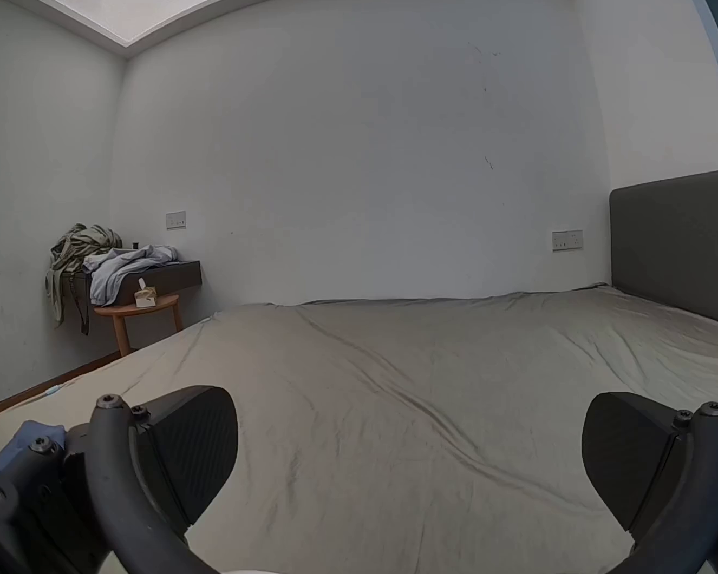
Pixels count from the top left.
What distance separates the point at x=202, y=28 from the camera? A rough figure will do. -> about 56 in
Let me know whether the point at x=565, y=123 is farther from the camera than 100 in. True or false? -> false
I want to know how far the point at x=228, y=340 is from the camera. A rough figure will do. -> about 43 in
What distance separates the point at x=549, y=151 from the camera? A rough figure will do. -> about 47 in
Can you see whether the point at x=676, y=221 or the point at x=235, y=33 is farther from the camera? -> the point at x=235, y=33
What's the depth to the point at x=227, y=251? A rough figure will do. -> about 65 in
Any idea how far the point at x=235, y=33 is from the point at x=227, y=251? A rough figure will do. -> about 53 in
